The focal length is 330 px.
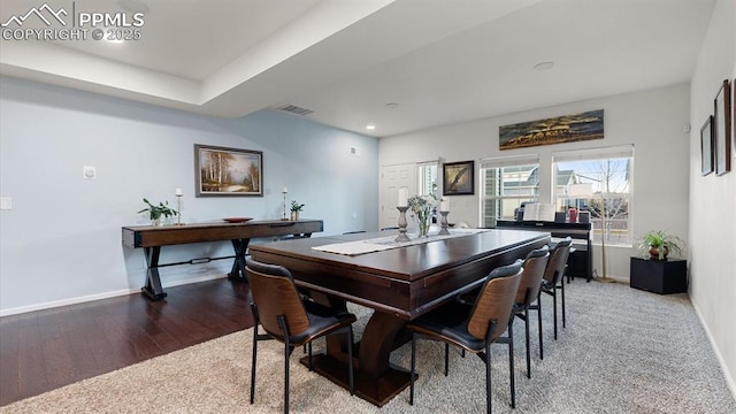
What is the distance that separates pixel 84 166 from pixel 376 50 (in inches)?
142

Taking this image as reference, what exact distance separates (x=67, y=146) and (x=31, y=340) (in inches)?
82.9

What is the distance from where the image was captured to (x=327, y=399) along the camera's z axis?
1864 mm

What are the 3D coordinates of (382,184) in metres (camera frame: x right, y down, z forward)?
(0.33, -0.51, 7.45)

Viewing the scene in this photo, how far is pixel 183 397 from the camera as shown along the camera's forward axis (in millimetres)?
1885

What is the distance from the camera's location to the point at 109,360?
2.34 m

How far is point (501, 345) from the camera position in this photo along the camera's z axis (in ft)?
8.32

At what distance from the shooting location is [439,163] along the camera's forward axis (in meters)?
6.46

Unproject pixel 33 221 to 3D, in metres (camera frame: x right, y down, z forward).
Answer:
(-3.55, 0.15, 3.46)

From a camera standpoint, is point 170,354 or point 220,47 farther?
point 220,47

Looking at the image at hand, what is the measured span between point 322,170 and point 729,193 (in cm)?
529

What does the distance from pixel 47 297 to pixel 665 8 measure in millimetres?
6434

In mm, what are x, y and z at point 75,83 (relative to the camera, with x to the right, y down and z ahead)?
(-3129, -1322, 3477)

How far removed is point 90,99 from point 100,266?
76.9 inches

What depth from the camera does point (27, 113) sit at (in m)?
3.41

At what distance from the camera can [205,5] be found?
2566mm

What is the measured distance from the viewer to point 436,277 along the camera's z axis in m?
1.59

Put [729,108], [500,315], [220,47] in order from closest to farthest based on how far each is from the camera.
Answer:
1. [500,315]
2. [729,108]
3. [220,47]

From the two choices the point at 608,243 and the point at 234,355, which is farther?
the point at 608,243

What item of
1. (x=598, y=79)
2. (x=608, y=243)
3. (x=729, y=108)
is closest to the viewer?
(x=729, y=108)

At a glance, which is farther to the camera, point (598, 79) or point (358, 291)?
point (598, 79)

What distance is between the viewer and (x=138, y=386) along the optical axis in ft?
6.52

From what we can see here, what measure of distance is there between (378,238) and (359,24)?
1630 millimetres
